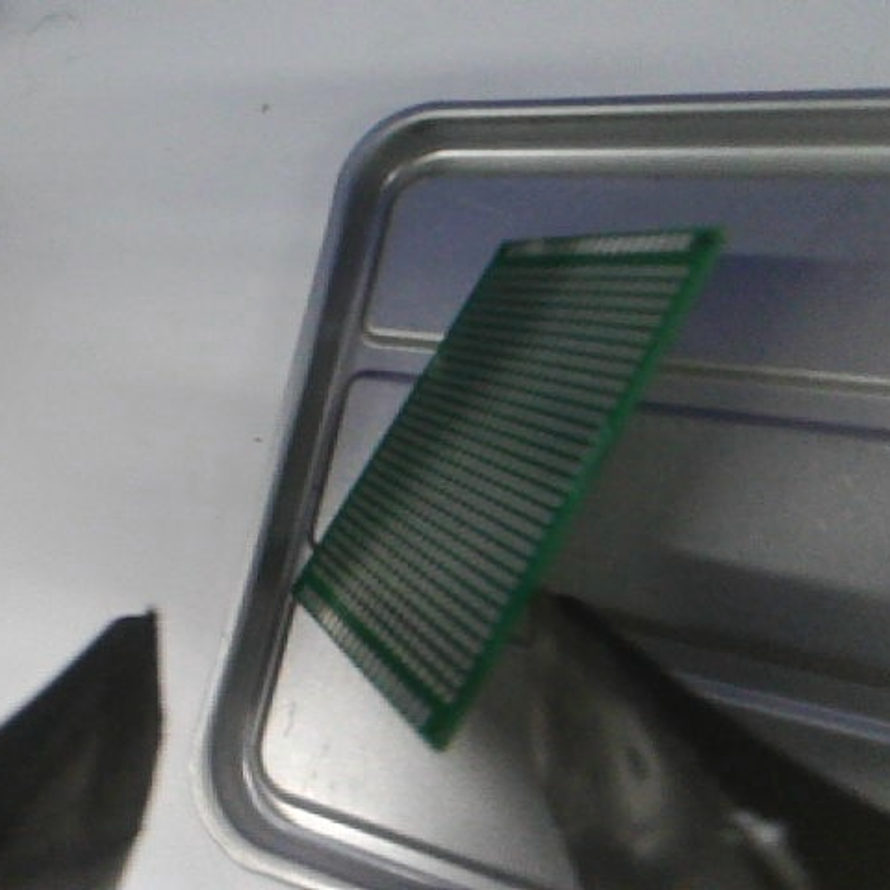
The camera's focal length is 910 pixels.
The side offset from the fingertips to the shallow grey ribbed metal tray at pixel (748, 538) works out to 6.5 cm to the right.
The shallow grey ribbed metal tray at pixel (748, 538) lies ahead of the gripper tips, along the gripper axis, by 3.7 cm.
